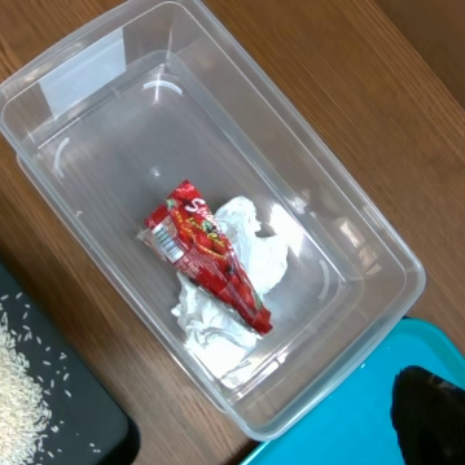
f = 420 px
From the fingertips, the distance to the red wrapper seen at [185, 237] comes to 24.4 cm.
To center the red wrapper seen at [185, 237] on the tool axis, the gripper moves 0.7 cm to the left and 7.8 cm down.
